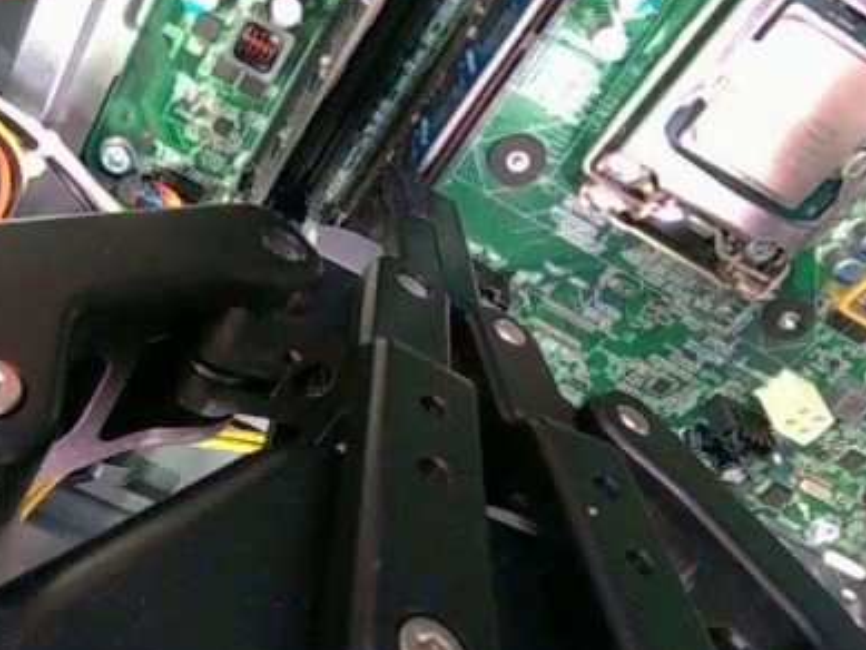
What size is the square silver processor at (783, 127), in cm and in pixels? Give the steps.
Real size ≈ 3.2 cm
Endpoints: (747, 182), (845, 37)
Size in the image = √((845 - 747)² + (182 - 37)²) = 175 px
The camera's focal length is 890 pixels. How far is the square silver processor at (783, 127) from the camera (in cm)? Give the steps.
Depth = focal length · real size / size in the image = 890 · 3.2 / 175 = 16.3 cm
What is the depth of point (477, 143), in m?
0.18
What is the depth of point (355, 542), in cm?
7.5
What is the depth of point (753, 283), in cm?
19.4
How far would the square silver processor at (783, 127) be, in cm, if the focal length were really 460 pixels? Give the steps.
Depth = focal length · real size / size in the image = 460 · 3.2 / 175 = 8.4 cm
